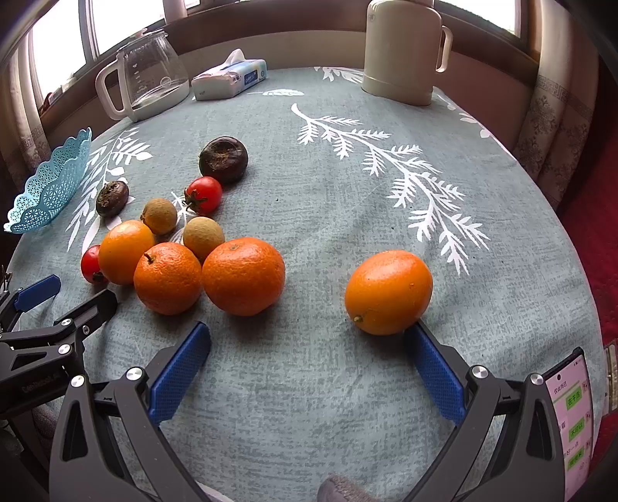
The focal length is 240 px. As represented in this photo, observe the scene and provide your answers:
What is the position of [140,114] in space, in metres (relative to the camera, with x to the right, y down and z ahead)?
(-0.344, -0.291, 0.335)

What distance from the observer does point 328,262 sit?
132 millimetres

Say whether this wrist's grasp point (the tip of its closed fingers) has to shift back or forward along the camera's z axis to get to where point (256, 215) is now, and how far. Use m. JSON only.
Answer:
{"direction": "forward", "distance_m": 0.028}

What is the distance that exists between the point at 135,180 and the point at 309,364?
0.827ft

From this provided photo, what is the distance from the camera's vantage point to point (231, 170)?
0.561ft

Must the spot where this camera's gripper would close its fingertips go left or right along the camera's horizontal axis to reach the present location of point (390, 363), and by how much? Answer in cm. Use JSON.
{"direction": "right", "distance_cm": 3.7}

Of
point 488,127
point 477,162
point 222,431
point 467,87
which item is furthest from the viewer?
point 488,127

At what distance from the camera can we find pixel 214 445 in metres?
0.074

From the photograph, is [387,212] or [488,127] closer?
[387,212]

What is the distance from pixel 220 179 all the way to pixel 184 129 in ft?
0.548

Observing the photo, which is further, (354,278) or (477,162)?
(477,162)

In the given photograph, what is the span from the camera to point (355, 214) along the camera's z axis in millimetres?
151

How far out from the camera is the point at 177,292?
0.103m

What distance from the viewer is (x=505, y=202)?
15.8 cm

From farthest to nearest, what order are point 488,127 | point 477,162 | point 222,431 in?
1. point 488,127
2. point 477,162
3. point 222,431

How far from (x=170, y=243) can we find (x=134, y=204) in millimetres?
117

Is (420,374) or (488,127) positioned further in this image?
(488,127)

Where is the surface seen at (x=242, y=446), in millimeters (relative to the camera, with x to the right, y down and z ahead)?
(-28, 82, 75)

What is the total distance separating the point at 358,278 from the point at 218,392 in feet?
0.269

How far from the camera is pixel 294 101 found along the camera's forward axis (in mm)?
272

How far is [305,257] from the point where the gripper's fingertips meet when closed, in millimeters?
35

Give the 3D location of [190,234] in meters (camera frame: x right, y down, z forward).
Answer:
(-0.067, -0.012, 0.124)

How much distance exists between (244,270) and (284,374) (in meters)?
0.049

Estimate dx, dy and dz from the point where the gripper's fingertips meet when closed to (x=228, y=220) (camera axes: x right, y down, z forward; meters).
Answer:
(-0.055, -0.060, 0.027)

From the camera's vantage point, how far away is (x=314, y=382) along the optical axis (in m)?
0.094

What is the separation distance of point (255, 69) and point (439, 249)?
43.8cm

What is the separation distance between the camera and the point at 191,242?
0.408 feet
